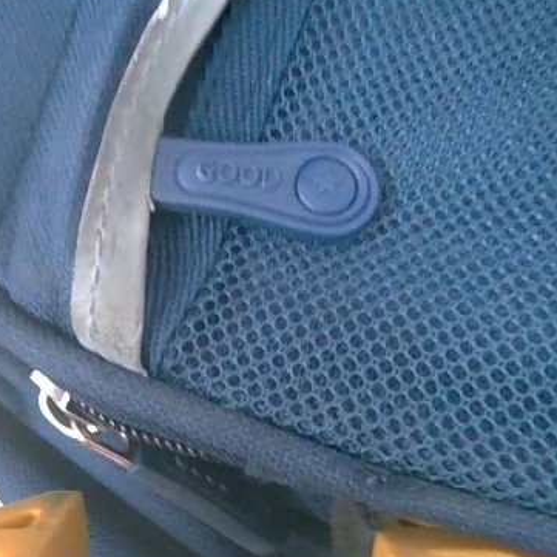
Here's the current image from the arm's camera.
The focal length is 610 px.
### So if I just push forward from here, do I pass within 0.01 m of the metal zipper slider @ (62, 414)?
Nope.

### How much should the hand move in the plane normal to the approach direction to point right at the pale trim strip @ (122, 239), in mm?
12 mm left, 43 mm up.

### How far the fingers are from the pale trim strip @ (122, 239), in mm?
45 mm.

